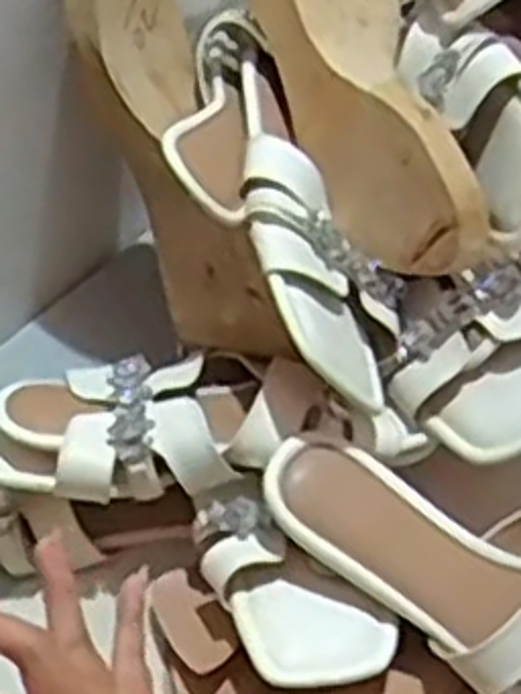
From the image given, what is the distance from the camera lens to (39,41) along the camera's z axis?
633 millimetres

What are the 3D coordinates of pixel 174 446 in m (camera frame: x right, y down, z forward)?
(-0.041, 0.047, 0.579)

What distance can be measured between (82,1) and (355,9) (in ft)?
0.50

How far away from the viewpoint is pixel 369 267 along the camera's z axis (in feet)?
2.03

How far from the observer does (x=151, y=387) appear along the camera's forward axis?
607mm

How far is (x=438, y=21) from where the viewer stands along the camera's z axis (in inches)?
24.62

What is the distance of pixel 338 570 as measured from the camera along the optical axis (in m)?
0.56

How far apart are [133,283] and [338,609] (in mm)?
302

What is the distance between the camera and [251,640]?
55.4 centimetres

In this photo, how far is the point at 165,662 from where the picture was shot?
23.26 inches

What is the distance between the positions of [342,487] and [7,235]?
249 mm

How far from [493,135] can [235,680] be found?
0.29 m

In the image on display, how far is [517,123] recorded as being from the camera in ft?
1.93

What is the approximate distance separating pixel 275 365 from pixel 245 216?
0.08m

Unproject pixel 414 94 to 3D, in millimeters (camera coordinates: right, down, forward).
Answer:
(76, -125, 615)

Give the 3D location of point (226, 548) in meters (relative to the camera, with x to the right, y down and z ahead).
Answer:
(-0.016, 0.096, 0.582)

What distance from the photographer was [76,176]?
0.72 m
